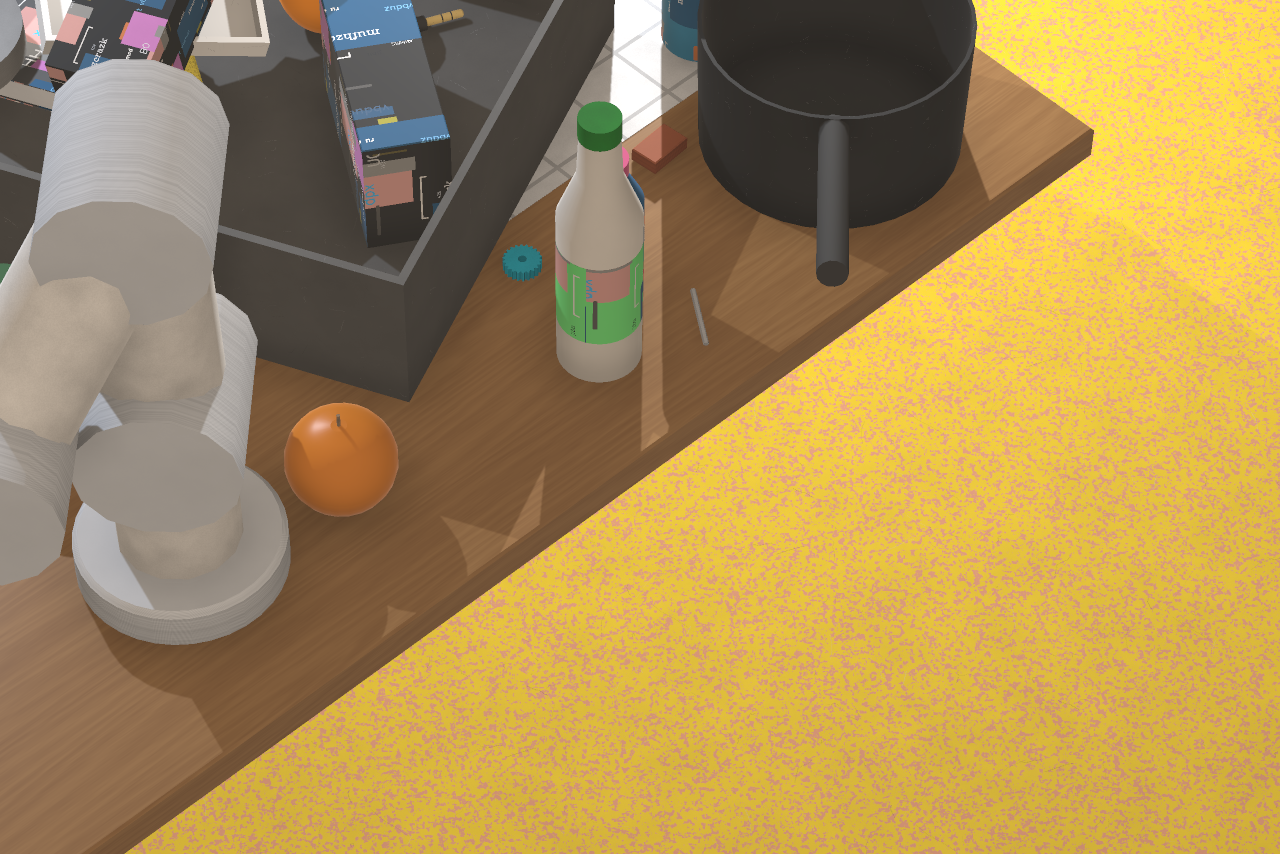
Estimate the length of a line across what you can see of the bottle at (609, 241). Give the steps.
True size ≈ 5.9 cm
Opposite edges: (555, 241), (643, 241)
Size in the image = 643 − 555 = 88 px
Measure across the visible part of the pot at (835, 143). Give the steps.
True size ≈ 18.9 cm
Opposite edges: (699, 143), (961, 143)
Size in the image = 961 − 699 = 262 px
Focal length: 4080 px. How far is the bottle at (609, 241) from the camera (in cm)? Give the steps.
Distance from the camera = focal length × true size ÷ size in the image = 4080 × 5.9 ÷ 88 = 273.5 cm
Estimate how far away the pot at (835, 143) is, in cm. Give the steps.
Distance from the camera = focal length × true size ÷ size in the image = 4080 × 18.9 ÷ 262 = 294.3 cm
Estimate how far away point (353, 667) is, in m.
2.687
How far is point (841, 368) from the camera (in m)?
3.810
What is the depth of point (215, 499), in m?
2.589
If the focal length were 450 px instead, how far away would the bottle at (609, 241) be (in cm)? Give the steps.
Distance from the camera = focal length × true size ÷ size in the image = 450 × 5.9 ÷ 88 = 30.2 cm
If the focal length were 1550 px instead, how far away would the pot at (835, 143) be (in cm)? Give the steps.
Distance from the camera = focal length × true size ÷ size in the image = 1550 × 18.9 ÷ 262 = 111.8 cm
